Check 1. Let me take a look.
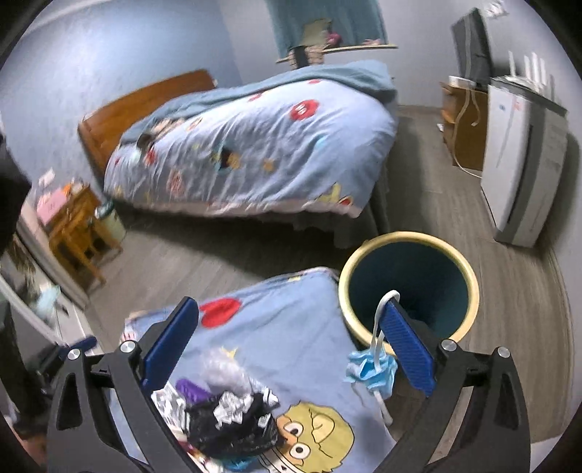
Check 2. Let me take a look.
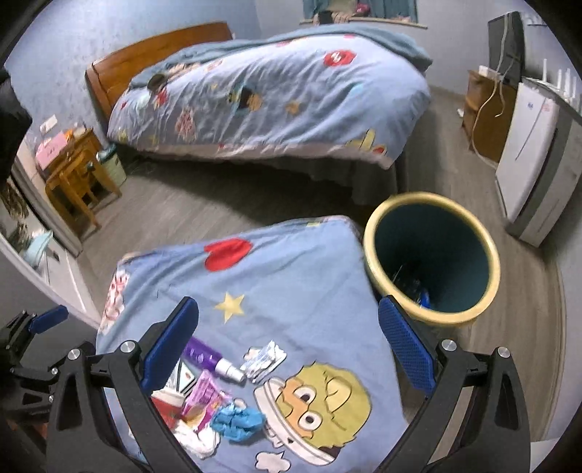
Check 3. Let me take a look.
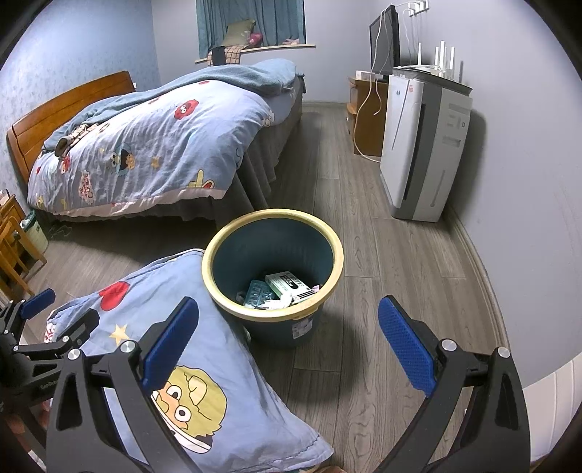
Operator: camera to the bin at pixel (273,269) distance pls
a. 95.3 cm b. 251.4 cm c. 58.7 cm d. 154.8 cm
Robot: c
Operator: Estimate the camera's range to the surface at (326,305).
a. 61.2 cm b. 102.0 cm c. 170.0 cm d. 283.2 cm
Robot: a
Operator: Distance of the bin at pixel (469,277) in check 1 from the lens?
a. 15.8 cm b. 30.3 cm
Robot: b
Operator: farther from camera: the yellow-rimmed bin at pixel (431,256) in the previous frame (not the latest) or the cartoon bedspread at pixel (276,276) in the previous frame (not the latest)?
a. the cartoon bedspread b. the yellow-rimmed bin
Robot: b
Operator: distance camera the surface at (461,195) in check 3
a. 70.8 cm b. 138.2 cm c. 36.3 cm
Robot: a
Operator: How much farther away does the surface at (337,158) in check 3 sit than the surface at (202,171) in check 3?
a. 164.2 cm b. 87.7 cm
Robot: b
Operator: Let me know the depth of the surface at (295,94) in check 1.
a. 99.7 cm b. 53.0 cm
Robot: b
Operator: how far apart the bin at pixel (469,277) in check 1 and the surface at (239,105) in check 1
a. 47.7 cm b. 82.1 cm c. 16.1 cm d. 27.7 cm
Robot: b
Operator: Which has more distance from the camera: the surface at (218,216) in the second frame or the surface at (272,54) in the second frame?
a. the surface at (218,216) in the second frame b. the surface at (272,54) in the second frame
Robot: a
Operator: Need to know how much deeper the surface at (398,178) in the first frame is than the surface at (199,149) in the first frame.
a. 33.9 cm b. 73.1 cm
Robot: a
